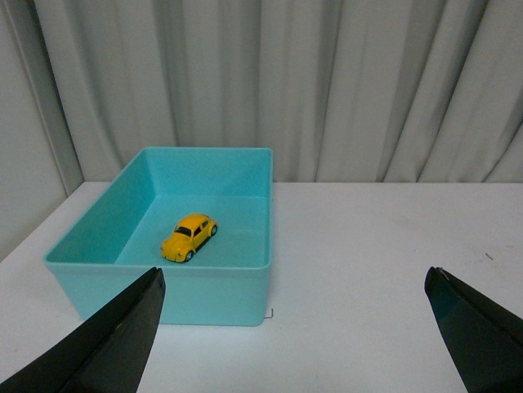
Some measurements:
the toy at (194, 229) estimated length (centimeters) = 8.7
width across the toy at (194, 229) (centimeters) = 4.7
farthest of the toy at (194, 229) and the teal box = teal box
